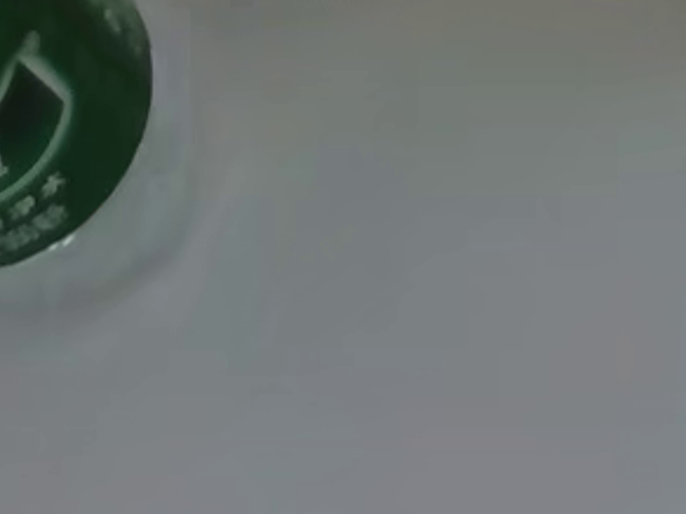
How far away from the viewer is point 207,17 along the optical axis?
10.64 inches

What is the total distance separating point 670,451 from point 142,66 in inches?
4.04

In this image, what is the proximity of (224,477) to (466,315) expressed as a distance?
49 mm

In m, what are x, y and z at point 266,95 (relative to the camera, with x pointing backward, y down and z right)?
(-0.262, -0.029, -0.014)

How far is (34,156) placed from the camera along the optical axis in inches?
8.05

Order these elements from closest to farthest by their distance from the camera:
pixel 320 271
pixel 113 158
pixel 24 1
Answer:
pixel 24 1, pixel 113 158, pixel 320 271

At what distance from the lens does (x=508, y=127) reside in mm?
248

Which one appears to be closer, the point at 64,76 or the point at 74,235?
the point at 64,76

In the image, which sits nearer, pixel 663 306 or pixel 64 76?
pixel 64 76

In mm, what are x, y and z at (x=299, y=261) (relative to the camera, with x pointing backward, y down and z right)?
(-250, 1, -8)

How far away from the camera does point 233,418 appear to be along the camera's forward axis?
0.797 feet

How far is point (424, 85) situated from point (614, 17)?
36 millimetres

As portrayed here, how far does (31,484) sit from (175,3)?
9.3 cm

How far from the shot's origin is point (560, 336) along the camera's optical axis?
0.767 feet

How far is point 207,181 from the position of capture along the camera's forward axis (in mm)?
259

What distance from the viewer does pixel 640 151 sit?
24.1cm

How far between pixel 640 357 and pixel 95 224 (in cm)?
9.0

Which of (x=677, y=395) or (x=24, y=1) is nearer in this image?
(x=24, y=1)

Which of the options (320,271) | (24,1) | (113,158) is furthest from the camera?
(320,271)

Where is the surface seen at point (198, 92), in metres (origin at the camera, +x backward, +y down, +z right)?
(-0.265, -0.030, -0.026)

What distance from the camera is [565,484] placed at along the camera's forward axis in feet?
0.741

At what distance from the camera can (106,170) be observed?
220 mm
